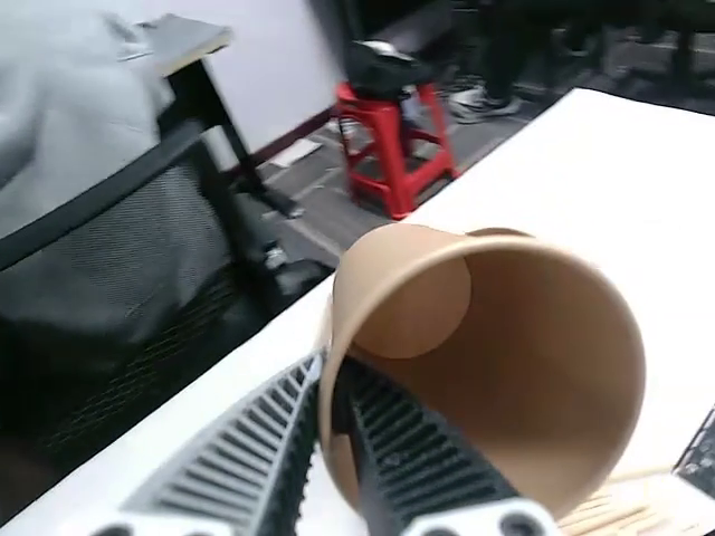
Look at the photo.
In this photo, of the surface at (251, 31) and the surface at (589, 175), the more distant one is the surface at (251, 31).
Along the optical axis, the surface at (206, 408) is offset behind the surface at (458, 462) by thirty-seven centimetres.
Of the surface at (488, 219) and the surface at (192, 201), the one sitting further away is the surface at (192, 201).
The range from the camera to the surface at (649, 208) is forty-eight centimetres.
